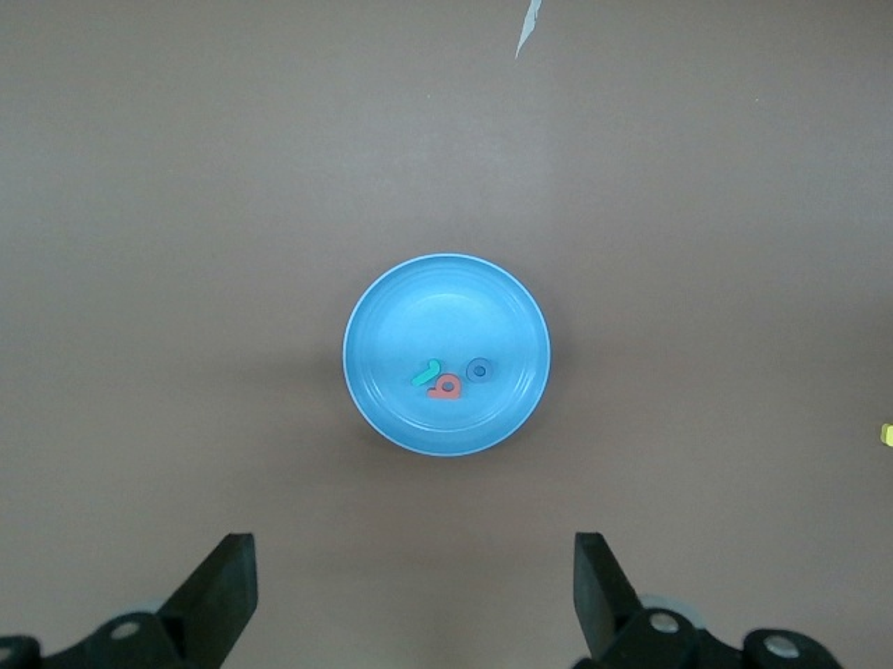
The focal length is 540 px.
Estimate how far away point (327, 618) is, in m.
0.582
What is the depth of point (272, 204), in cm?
50.7
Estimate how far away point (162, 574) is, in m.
0.566
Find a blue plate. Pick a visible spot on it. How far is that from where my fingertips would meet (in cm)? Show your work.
Where the fingertips would meet: at (416, 544), depth ≈ 16.4 cm
Blue plate: at (448, 335), depth ≈ 52.9 cm
Forward = object depth − fingertip depth = 52.9 − 16.4 = 36.5 cm
Right of the fingertips ≈ 0.8 cm
Down from the fingertips ≈ -6.7 cm
Total distance = √(forward² + right² + down²) = √(36.5² + 0.8² + (-6.7)²) = 37.1 cm
